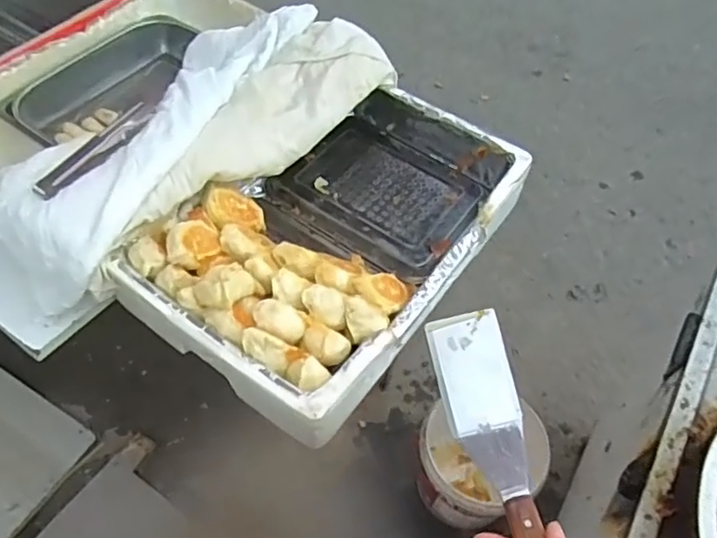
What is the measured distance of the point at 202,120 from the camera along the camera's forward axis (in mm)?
938

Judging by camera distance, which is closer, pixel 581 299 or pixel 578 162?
pixel 581 299

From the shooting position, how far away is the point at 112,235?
0.818 m

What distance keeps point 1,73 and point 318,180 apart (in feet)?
1.887

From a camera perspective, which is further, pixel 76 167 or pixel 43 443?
pixel 43 443

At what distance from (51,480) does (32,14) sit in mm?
1079

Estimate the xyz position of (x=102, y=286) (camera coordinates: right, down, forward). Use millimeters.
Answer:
(-359, 25, 845)

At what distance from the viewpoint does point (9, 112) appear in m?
1.030

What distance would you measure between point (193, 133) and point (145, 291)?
0.840 ft

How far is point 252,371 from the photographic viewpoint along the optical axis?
75.4 cm

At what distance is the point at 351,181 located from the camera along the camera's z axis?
1072 millimetres

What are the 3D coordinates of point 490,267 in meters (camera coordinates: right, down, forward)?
(0.412, -0.004, 1.885)

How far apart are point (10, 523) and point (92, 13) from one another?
1.116 m

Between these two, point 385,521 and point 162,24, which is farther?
point 385,521

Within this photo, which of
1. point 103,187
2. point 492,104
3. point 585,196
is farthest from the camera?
point 492,104

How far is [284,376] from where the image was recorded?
0.779 m

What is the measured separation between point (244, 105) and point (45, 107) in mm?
382

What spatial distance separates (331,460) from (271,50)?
0.924m

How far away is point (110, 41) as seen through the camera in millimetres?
1169

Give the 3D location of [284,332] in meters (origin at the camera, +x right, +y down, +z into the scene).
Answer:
(-0.098, 0.083, 0.798)

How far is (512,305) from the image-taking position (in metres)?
1.756

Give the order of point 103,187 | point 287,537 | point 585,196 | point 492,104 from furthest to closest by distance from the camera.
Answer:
point 492,104, point 585,196, point 287,537, point 103,187

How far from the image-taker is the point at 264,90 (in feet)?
3.338
